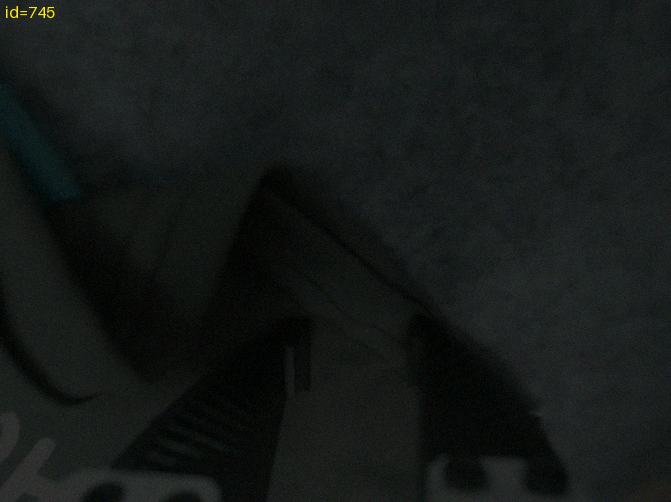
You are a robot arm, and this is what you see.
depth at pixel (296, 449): 13.7 centimeters
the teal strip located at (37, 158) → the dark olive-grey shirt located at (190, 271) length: 3.6 centimeters
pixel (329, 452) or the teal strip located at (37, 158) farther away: pixel (329, 452)
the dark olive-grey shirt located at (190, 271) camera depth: 9.2 centimeters
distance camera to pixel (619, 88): 10.1 centimeters
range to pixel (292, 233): 10.6 centimeters
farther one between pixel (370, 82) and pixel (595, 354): pixel (595, 354)
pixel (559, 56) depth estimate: 9.7 centimeters
